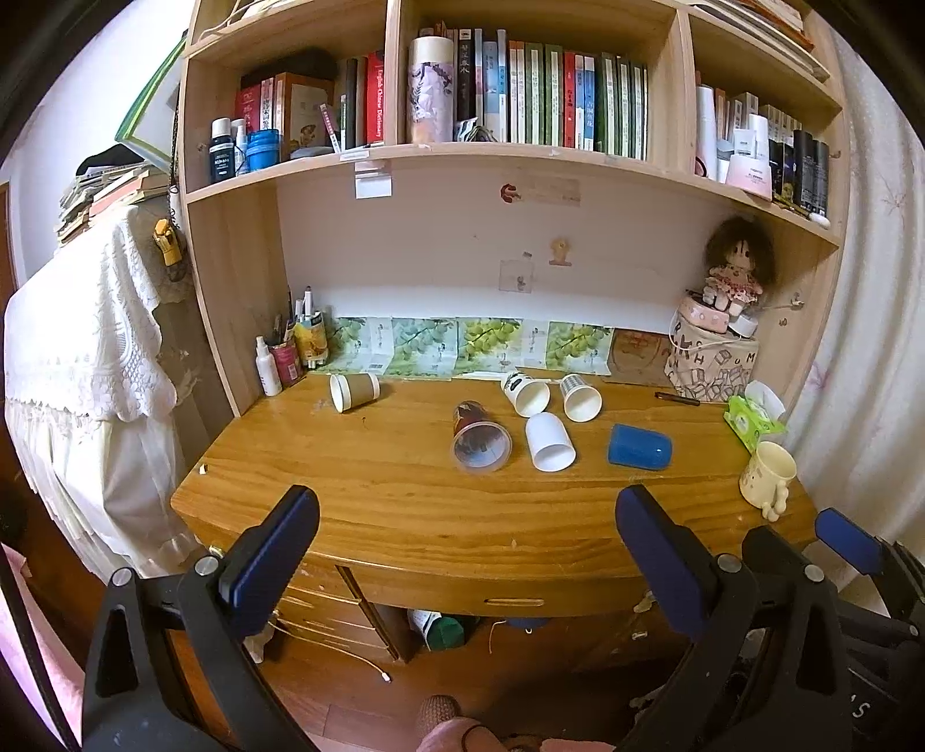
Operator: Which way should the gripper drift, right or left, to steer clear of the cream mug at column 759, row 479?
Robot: left
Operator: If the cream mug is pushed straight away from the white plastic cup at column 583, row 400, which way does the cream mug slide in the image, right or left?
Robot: right
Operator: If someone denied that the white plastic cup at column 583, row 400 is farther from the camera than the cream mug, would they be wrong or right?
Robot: wrong
